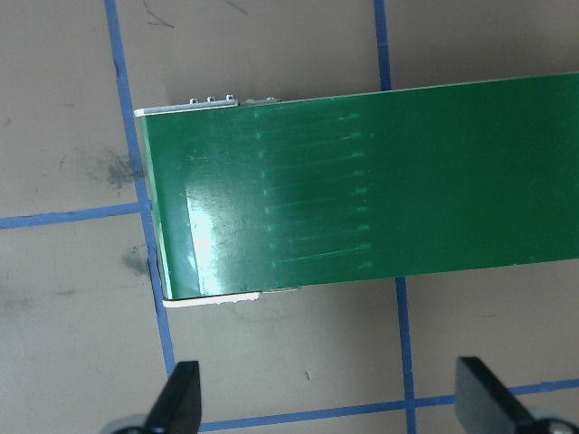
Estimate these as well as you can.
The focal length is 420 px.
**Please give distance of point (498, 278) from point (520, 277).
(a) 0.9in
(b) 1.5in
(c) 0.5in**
a

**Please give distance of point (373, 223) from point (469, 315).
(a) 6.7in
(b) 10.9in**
a

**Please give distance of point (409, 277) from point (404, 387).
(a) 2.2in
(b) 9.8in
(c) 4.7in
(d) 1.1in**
c

